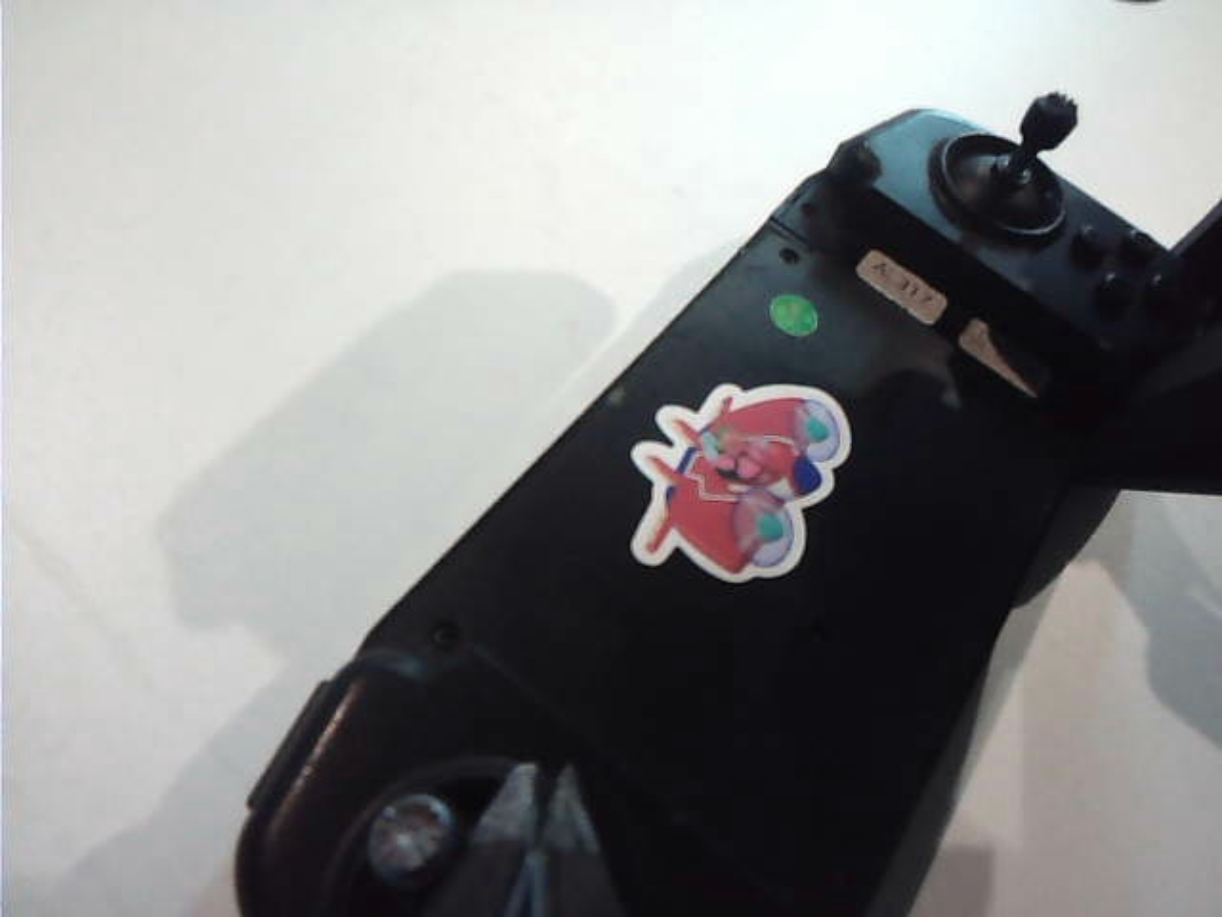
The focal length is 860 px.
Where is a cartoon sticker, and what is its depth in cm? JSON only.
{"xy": [749, 459], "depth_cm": 15.3}
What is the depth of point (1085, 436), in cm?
17.4
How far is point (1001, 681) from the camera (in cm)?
18.3
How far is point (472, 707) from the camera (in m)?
0.116
